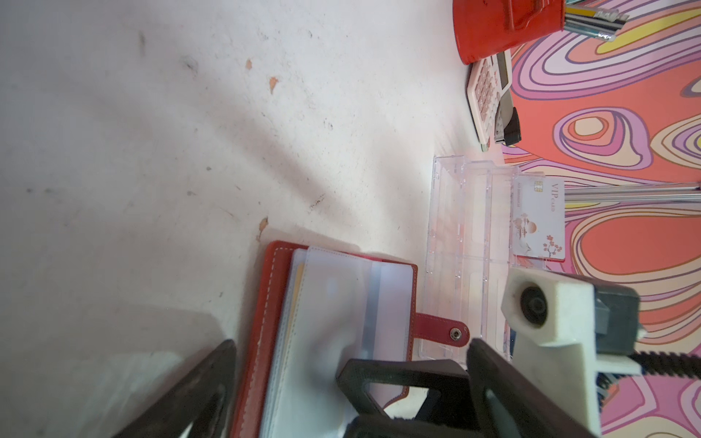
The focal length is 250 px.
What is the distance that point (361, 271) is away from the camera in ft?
0.541

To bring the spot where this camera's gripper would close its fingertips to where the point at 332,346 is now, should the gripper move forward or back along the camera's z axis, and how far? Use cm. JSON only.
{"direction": "forward", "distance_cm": 5.0}

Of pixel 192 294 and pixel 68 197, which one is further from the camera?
pixel 192 294

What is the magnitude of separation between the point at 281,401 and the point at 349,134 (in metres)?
0.144

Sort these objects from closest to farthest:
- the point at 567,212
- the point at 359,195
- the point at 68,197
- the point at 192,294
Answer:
the point at 68,197, the point at 192,294, the point at 359,195, the point at 567,212

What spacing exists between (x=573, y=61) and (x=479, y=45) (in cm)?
31.3

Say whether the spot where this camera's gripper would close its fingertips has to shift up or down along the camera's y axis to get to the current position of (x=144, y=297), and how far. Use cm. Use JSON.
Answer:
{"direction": "up", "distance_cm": 2.6}

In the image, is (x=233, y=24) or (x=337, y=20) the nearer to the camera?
(x=233, y=24)

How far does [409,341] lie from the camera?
222mm

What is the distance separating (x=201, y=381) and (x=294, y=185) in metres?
0.082

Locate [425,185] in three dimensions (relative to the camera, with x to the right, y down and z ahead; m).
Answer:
(0.078, -0.030, 0.262)

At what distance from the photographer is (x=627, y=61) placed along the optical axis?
0.463 m

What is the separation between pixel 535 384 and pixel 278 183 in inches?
6.99

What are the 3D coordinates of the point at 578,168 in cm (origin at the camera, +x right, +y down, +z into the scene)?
(65.0, -12.6, 70.3)

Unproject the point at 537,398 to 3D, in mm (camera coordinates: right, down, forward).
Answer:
(49, 46, 65)

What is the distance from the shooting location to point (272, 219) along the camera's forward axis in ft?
0.382

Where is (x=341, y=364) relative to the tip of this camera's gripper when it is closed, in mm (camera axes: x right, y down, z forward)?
(-6, 35, 56)

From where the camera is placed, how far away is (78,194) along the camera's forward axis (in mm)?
69

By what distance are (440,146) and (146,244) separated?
0.953 feet

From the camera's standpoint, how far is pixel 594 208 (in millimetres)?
747

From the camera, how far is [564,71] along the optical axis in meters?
0.506

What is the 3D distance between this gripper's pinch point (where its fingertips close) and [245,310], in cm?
4.9

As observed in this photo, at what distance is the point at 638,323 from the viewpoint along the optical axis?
12.4cm

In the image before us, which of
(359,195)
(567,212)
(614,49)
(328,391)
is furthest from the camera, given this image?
(567,212)

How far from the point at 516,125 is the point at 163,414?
21.52 inches

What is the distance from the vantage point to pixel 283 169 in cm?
12.1

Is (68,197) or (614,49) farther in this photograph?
(614,49)
